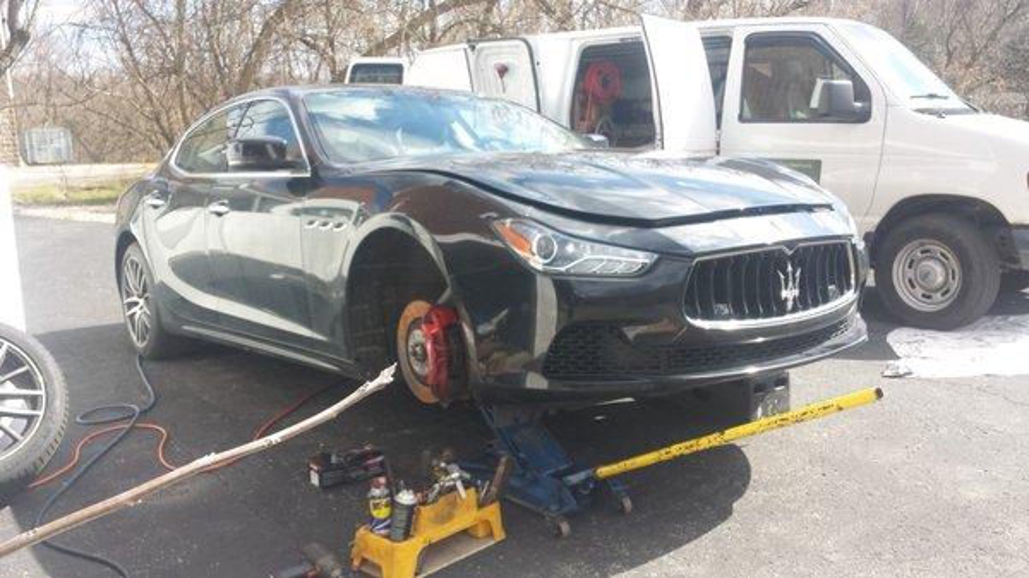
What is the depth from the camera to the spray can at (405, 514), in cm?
307.8
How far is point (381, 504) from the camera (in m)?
3.139
